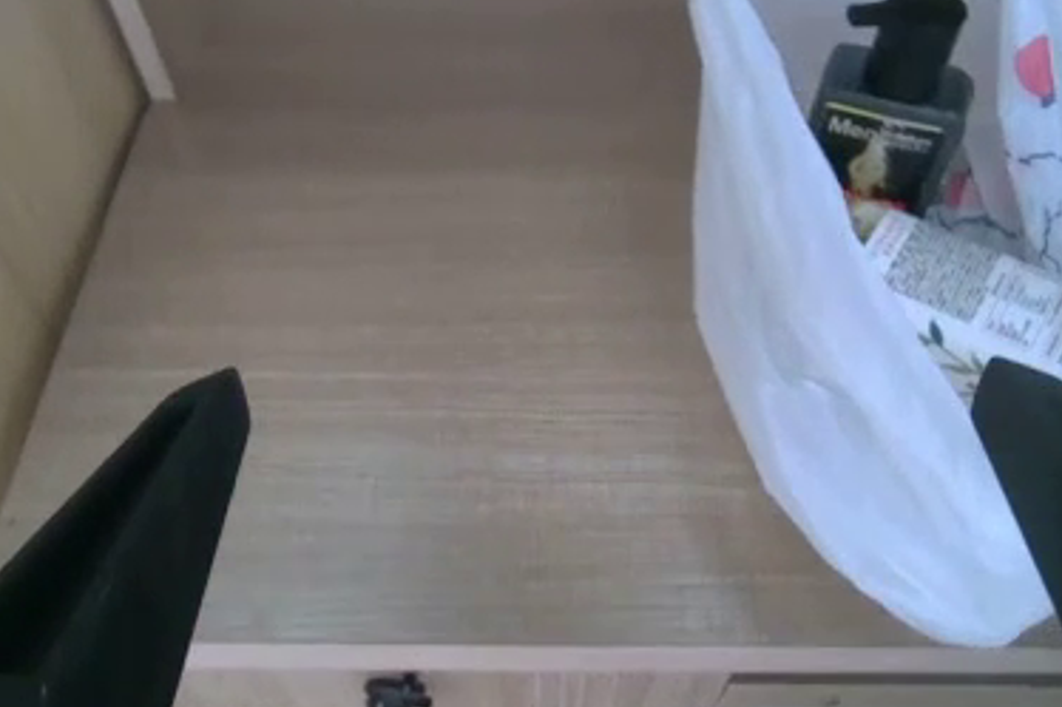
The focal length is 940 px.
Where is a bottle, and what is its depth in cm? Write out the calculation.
Location: (890, 112)
Endpoints: (825, 68), (965, 115)
Apparent span = √((965 - 825)² + (115 - 68)²) = 148 px
Actual span ≈ 6.1 cm
Depth = focal length × actual span / apparent span = 940 × 6.1 / 148 = 38.7 cm
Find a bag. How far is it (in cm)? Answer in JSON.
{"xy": [850, 415], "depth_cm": 30.7}
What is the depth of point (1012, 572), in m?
0.298
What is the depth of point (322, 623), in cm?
37.4
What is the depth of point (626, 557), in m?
0.387
